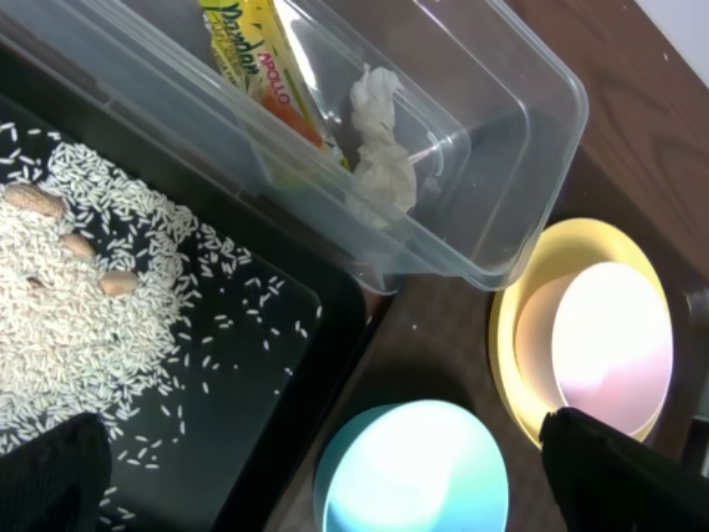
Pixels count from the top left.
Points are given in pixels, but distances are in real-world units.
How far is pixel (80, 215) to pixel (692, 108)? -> Somewhere around 55.2 centimeters.
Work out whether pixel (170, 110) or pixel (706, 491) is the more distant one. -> Pixel (170, 110), I'd say.
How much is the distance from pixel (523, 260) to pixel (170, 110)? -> The distance is about 18.7 centimeters.
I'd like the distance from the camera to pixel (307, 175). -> 20.6 centimeters or so.
